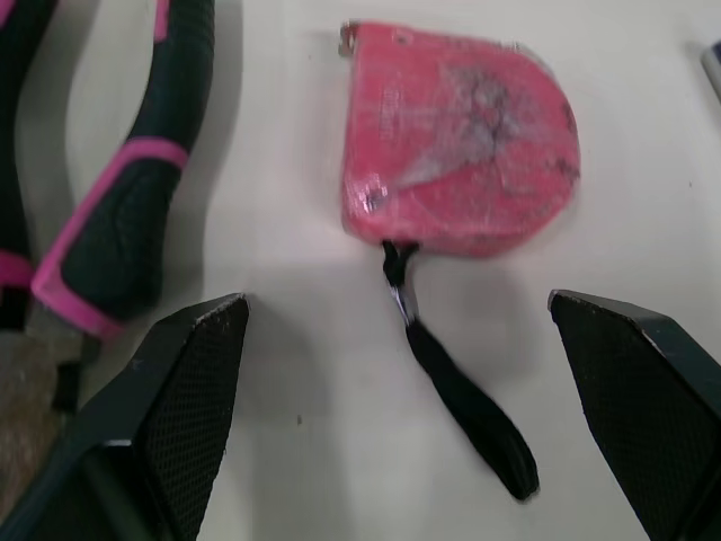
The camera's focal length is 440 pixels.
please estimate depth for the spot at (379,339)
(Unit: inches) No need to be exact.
4 in
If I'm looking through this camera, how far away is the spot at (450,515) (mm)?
92 mm
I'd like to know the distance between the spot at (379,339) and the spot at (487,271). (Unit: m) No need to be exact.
0.03 m
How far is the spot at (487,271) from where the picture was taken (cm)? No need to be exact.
11 cm
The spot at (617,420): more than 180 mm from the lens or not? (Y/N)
N
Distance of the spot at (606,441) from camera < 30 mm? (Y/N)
N
